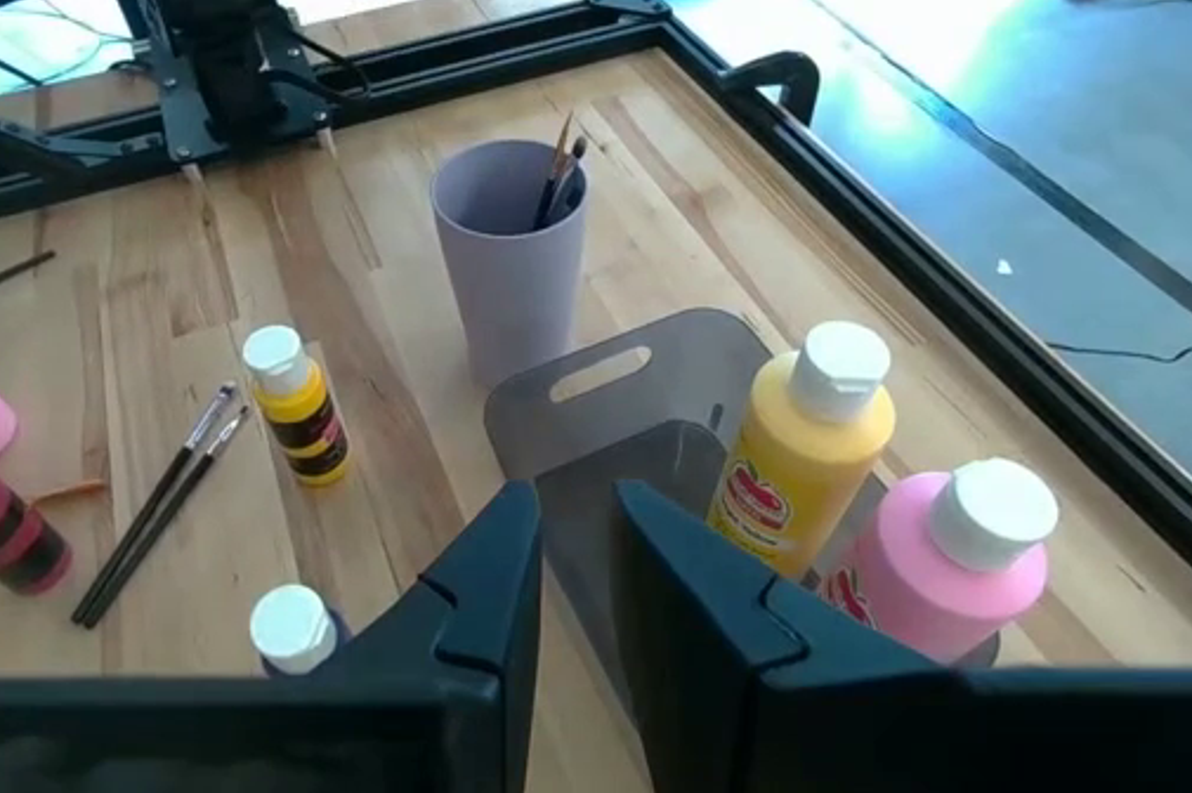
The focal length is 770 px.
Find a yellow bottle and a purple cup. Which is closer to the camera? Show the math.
Yellow bottle: at (817, 423), depth: about 25.4 cm
Purple cup: at (513, 265), depth: about 35.3 cm
Depths: 25.4 < 35.3
Answer: yellow bottle
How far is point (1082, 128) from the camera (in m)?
1.96
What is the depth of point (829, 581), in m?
0.28
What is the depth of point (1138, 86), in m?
2.06
